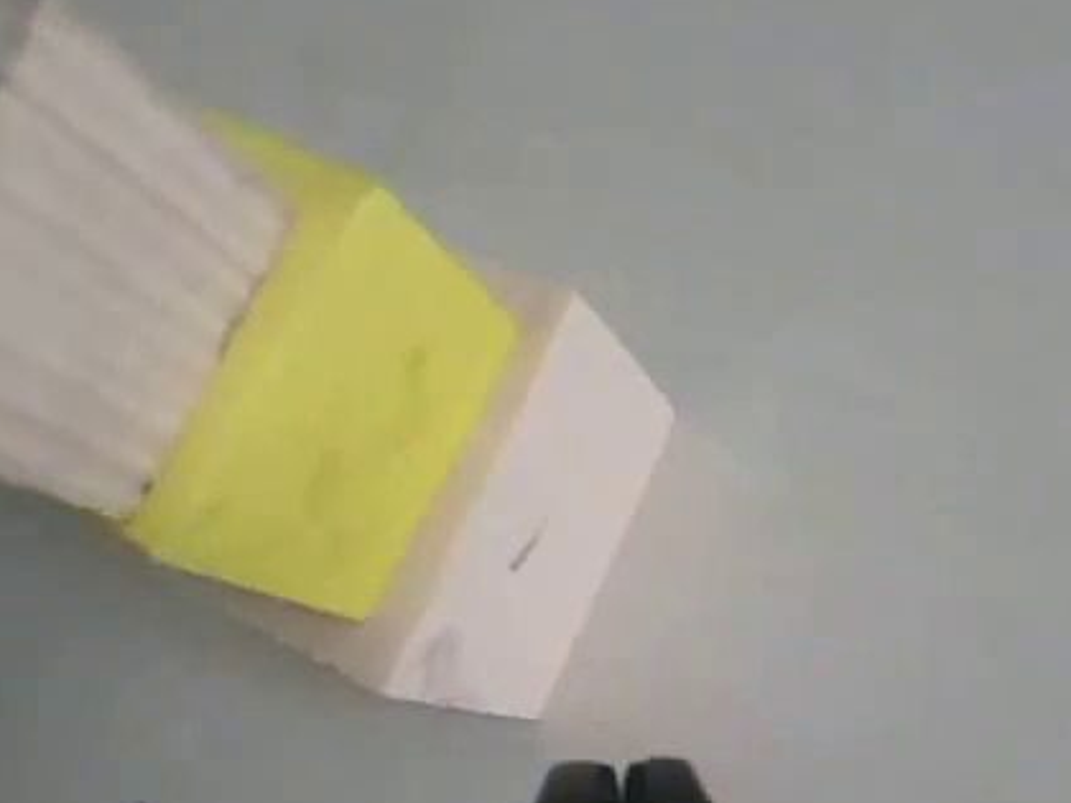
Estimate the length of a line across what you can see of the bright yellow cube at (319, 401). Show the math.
True size ≈ 6.5 cm
Endpoints: (265, 593), (381, 186)
Size in pixels = √((381 - 265)² + (593 - 186)²) = 423 px
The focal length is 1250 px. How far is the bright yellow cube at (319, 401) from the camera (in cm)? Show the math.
Distance = focal length · true size / size in pixels = 1250 · 6.5 / 423 = 19.2 cm
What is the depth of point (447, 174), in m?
0.343
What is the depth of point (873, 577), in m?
0.281
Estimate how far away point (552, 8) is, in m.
0.345
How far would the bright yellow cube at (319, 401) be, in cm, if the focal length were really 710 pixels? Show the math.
Distance = focal length · true size / size in pixels = 710 · 6.5 / 423 = 10.9 cm
